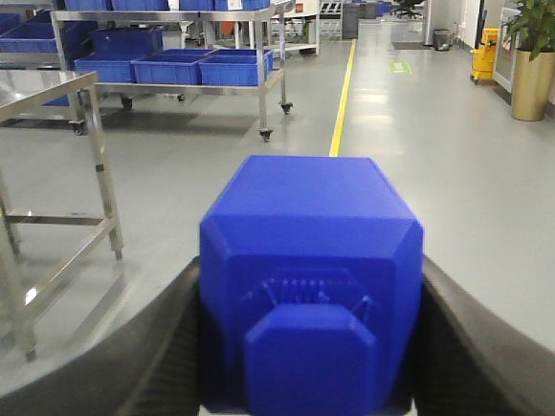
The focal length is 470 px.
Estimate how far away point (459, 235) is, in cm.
211.9
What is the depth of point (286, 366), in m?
0.084
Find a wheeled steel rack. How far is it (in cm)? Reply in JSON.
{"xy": [126, 88], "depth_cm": 323.1}
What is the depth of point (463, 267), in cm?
189.3
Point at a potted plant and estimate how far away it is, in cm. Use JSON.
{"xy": [543, 18], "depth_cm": 339.1}
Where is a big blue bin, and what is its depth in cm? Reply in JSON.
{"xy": [311, 241], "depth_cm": 9.1}
